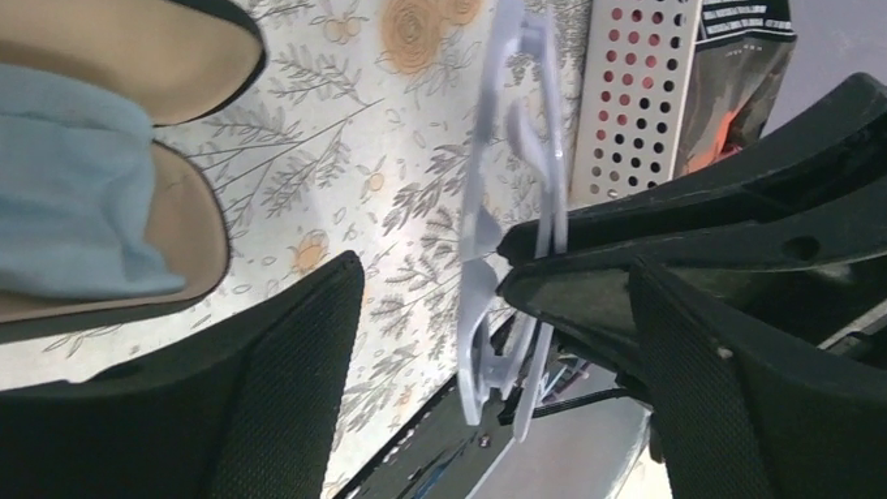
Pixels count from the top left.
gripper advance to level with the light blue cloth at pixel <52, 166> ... 2.0 cm
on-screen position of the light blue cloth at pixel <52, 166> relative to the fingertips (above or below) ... above
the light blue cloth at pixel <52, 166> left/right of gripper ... left
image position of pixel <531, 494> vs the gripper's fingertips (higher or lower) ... lower
